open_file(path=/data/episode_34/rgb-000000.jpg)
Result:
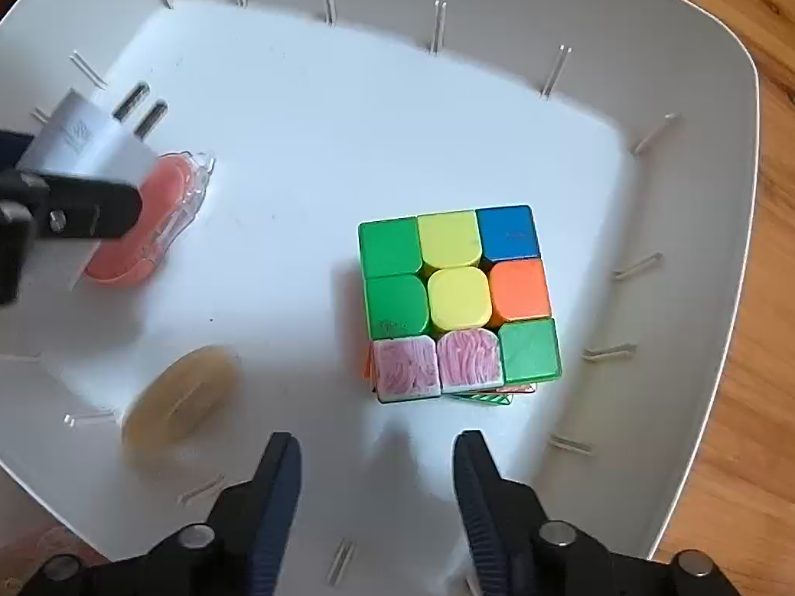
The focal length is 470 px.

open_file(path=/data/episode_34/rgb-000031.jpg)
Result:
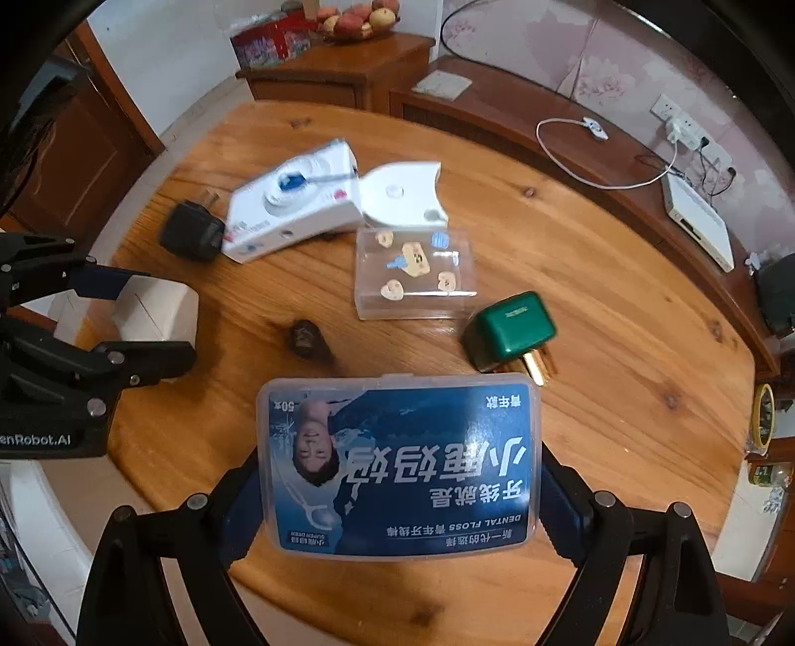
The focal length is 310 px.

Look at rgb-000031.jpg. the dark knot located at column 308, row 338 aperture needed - 1.9 cm
